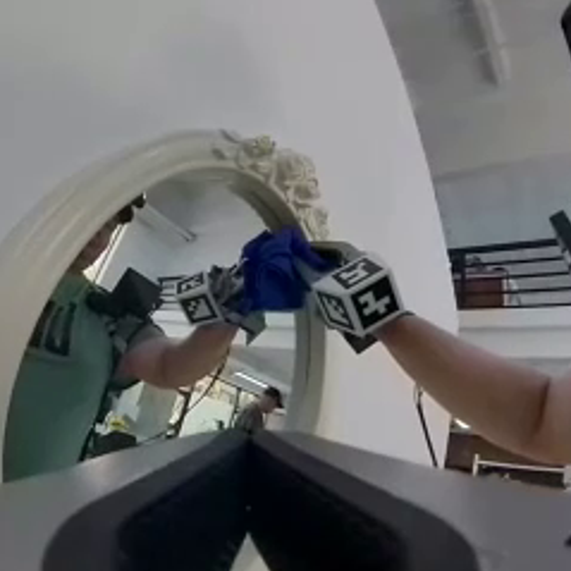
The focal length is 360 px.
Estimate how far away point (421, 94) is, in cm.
459.5
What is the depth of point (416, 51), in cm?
414.6
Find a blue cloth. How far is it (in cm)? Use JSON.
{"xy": [268, 263], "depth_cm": 52.1}
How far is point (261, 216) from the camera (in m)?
0.565
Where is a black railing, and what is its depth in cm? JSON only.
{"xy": [490, 280], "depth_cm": 368.5}
